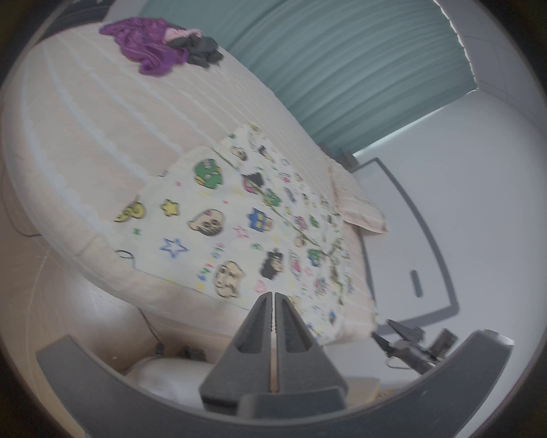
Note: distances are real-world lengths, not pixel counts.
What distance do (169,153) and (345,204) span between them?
0.823 metres

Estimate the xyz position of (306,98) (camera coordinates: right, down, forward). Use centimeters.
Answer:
(33.9, -121.0, 121.5)

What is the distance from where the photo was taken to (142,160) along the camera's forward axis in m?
0.145

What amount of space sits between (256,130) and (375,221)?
0.870 metres

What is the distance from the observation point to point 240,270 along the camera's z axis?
0.197 meters

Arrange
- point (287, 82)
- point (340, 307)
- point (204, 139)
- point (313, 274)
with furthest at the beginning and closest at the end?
1. point (287, 82)
2. point (340, 307)
3. point (313, 274)
4. point (204, 139)

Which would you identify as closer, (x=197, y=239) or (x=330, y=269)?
(x=197, y=239)

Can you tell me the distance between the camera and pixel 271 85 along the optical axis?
1.144 metres

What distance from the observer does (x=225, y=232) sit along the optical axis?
203 mm

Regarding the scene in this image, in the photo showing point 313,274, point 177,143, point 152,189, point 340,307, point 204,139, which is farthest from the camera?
point 340,307

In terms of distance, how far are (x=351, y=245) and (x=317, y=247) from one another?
45.3 cm

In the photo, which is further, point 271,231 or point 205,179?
point 271,231

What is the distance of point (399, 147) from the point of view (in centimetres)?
111.3

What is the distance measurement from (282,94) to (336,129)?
0.703 metres

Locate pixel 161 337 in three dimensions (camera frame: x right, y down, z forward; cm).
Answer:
(-12.4, 13.2, 11.1)

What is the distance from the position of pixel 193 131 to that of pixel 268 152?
22.1 cm

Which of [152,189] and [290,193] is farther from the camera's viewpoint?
[290,193]

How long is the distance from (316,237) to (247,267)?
0.857 feet

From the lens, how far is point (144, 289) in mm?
119

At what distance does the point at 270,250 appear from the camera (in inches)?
10.11

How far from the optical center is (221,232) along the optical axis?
7.74 inches

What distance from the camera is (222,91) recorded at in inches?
14.92

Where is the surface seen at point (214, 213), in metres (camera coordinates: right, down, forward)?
(-0.082, -0.007, 0.201)
